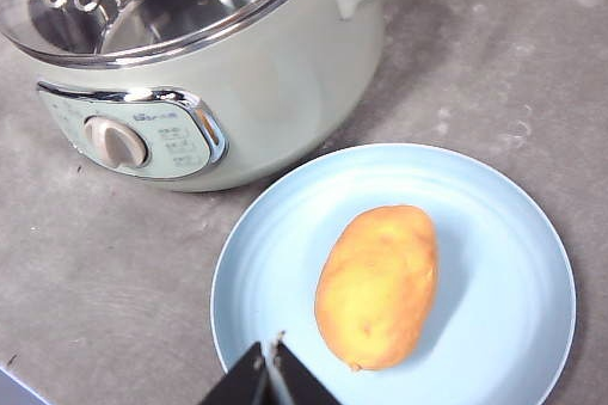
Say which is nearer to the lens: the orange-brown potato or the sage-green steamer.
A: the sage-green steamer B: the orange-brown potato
B
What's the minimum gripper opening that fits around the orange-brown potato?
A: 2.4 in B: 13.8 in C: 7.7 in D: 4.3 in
A
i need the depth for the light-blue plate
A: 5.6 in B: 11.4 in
B
